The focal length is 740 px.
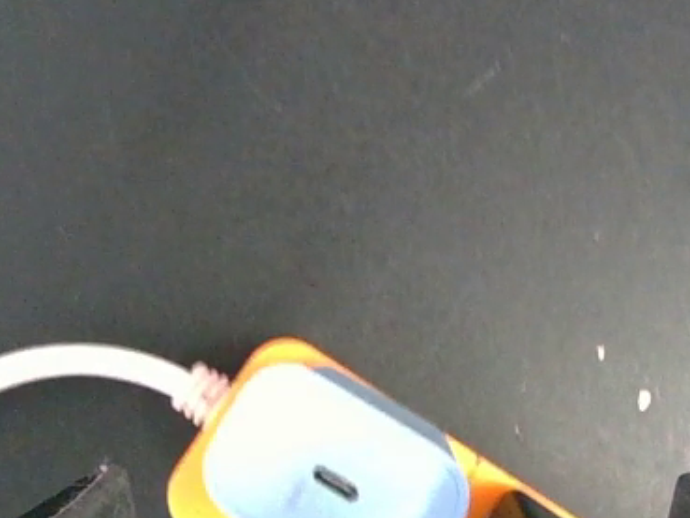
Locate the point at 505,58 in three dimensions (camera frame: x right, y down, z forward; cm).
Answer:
(4.6, -5.7, 20.7)

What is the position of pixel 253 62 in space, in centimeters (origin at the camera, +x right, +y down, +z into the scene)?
(-2.5, -5.4, 20.6)

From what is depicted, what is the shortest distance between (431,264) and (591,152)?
5.6 centimetres

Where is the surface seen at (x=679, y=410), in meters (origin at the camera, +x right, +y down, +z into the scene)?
(0.091, 0.041, 0.193)

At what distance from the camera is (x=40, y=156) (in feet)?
0.664

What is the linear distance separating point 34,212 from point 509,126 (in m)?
0.131

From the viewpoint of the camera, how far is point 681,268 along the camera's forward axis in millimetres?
199

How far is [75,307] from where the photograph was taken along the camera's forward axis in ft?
0.646

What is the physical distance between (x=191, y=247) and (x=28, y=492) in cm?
7.4

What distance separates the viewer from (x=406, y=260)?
199 millimetres

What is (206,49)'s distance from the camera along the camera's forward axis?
0.678 feet

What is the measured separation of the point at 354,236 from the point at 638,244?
79mm

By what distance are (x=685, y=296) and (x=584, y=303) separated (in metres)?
0.029

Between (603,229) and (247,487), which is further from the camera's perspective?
(603,229)

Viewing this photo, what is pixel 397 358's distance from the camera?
0.195 metres

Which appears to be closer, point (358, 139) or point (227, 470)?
point (227, 470)

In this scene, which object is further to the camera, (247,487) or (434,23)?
(434,23)

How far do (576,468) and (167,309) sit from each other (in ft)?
0.383

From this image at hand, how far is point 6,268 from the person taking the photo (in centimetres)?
19.8

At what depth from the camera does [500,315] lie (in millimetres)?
197

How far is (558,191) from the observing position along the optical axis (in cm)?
20.2
